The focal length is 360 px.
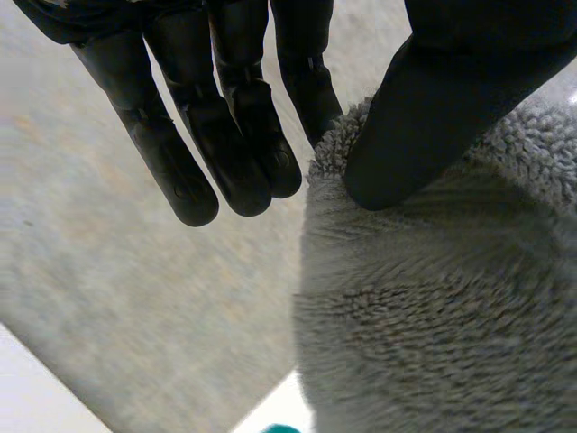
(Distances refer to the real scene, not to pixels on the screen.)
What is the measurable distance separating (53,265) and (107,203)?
12.6 centimetres

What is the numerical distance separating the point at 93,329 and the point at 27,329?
9.4 centimetres

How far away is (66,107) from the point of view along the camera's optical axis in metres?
0.556

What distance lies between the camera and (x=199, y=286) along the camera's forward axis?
0.590 metres

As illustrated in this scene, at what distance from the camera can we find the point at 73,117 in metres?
0.558

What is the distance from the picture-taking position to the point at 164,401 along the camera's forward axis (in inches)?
22.74

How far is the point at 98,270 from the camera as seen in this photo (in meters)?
0.561

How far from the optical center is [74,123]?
55.8 cm

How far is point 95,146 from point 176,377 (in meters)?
0.399

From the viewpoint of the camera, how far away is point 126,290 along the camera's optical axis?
56.9cm

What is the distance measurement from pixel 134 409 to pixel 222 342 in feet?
0.567

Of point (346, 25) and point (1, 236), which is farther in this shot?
point (346, 25)

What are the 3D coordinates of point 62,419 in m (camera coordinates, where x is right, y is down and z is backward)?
(-0.337, 0.298, -0.521)

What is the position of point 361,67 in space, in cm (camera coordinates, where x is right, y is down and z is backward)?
(13.3, -28.2, -65.2)

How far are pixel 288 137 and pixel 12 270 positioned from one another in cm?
48.6

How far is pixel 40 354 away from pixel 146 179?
1.041ft

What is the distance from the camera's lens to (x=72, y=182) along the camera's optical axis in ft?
1.824

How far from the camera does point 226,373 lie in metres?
0.597

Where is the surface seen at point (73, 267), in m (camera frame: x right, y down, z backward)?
(-0.341, 0.076, -0.554)
